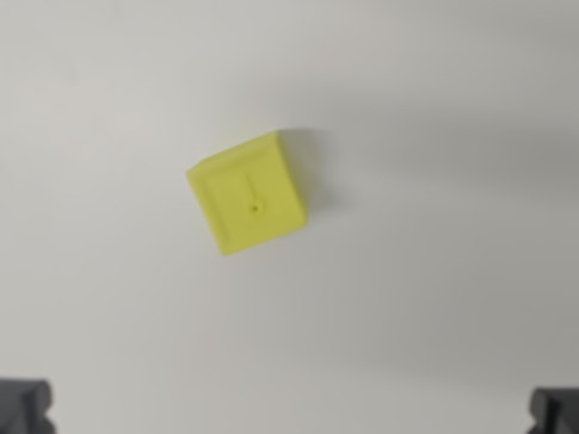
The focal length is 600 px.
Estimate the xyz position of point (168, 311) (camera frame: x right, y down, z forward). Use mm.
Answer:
(-82, 65, 411)

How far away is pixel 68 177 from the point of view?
39.4cm

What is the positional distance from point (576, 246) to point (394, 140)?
14.0cm

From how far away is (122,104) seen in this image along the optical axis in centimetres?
38.5

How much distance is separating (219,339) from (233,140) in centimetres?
13.7

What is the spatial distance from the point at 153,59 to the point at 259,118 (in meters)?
0.074

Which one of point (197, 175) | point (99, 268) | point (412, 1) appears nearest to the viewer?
point (197, 175)

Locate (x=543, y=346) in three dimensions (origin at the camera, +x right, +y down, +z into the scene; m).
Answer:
(0.174, 0.089, 0.411)

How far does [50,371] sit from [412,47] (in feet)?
1.063

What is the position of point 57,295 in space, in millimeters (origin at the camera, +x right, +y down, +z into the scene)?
(-156, 53, 410)

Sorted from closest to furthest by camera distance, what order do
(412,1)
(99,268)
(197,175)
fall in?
1. (197,175)
2. (412,1)
3. (99,268)

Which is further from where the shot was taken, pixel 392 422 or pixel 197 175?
pixel 392 422

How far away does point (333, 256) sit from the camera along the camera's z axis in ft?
1.317

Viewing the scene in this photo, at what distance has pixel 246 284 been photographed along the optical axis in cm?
40.6

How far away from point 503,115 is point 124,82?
237mm

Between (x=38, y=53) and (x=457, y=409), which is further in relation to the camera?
(x=457, y=409)

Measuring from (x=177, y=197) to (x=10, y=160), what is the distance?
10.8 cm

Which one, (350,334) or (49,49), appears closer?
(49,49)

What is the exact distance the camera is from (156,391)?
42.2 cm

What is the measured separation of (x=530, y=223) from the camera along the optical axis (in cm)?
39.5

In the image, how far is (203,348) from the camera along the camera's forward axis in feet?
1.363

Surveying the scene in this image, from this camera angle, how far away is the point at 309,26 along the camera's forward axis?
37.4cm

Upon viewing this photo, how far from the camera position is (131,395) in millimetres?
423
